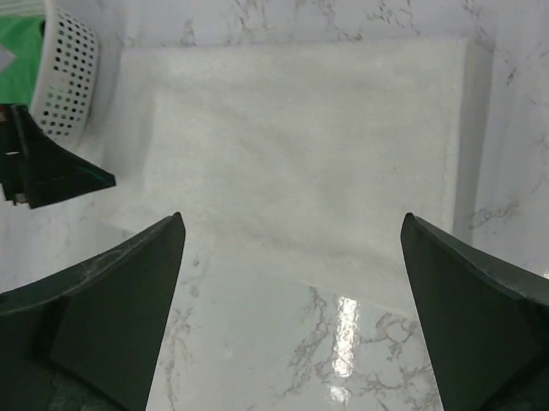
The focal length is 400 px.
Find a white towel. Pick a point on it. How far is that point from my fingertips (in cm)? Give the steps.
Where the fingertips would meet: pixel (291, 225), depth ≈ 14.9 cm
White towel: pixel (294, 154), depth ≈ 38.3 cm
Ahead = object depth − fingertip depth = 38.3 − 14.9 = 23.4 cm
Right of the fingertips ≈ 0.0 cm
Down from the fingertips ≈ -3.6 cm
Distance = √(ahead² + right² + down²) = √(23.4² + 0.0² + (-3.6)²) = 23.7 cm
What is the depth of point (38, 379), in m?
0.07
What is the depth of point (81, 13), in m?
0.60
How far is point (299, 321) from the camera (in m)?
0.36
